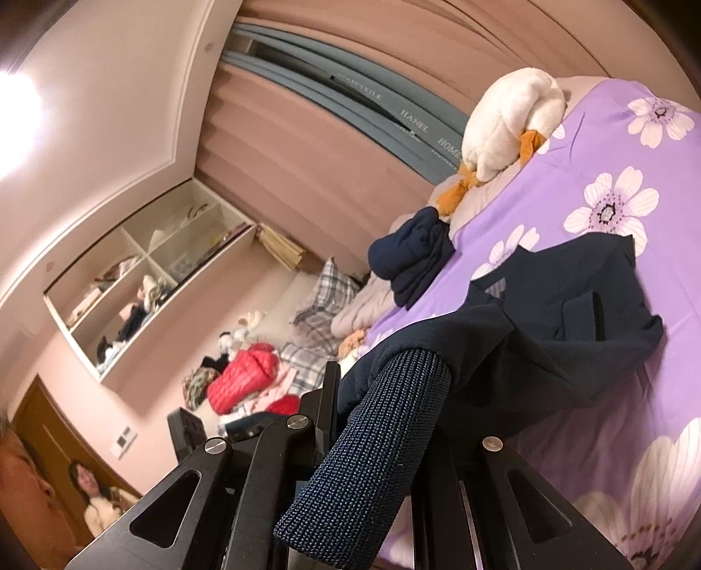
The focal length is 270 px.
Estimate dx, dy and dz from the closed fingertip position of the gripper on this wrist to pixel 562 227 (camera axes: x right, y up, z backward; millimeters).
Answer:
(400, 176, -253)

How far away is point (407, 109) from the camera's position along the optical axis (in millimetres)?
1127

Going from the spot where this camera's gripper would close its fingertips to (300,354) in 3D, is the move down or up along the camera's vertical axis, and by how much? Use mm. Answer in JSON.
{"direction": "down", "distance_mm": 232}

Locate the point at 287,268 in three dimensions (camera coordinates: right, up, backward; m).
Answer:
(-0.505, 0.260, -2.123)

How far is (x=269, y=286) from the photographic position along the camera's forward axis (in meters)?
2.015

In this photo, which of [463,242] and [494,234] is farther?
[463,242]

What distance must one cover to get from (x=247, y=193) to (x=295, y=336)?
124.8 cm

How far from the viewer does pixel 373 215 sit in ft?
5.418

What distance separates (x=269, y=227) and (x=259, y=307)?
23.40 inches

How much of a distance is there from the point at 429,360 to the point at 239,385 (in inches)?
48.80

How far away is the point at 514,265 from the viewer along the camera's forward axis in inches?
16.88

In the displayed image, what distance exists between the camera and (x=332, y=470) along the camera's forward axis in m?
0.055

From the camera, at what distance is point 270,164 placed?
162.8cm

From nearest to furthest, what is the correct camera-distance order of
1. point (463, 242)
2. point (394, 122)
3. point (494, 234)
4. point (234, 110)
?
point (494, 234) < point (463, 242) < point (394, 122) < point (234, 110)

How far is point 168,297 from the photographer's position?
139.9cm

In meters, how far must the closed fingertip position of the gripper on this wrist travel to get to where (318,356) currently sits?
1.244

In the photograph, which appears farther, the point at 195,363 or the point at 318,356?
the point at 195,363

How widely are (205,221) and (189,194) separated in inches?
14.88

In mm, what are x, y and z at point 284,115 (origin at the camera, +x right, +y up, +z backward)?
(-400, 1128, -1335)

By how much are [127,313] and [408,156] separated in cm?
196.8

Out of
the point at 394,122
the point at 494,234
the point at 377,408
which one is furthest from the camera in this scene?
the point at 394,122

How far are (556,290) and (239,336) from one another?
68.53 inches

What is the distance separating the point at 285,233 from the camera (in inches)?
79.42

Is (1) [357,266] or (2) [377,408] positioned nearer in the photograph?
(2) [377,408]

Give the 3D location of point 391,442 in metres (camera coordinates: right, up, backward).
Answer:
(0.010, -0.035, -0.060)

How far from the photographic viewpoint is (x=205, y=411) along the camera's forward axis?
3.990ft

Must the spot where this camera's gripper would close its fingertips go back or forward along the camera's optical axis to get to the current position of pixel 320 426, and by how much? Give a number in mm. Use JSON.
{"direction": "back", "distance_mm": 52}
